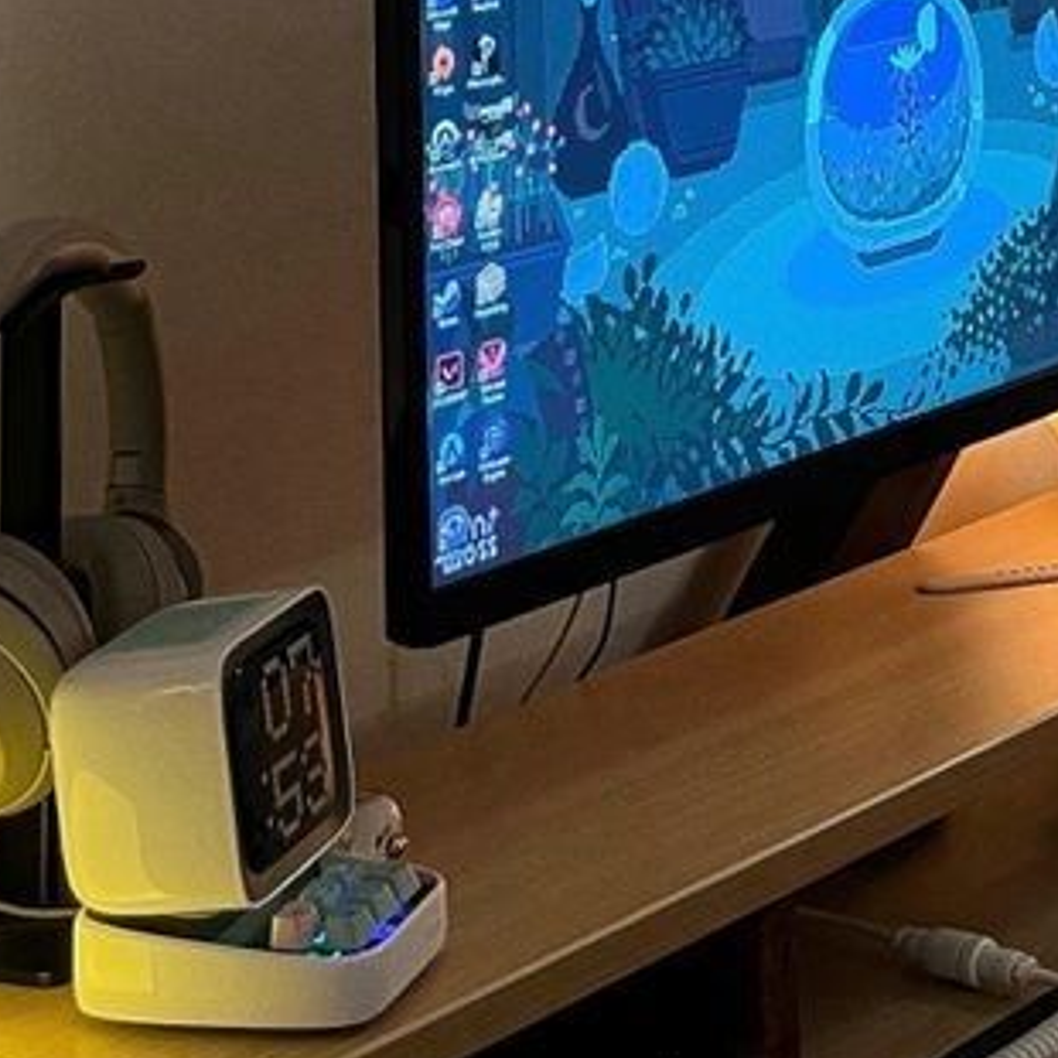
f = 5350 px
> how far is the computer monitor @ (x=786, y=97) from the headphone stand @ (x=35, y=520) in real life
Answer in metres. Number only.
0.36
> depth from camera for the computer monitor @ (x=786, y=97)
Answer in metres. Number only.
2.16
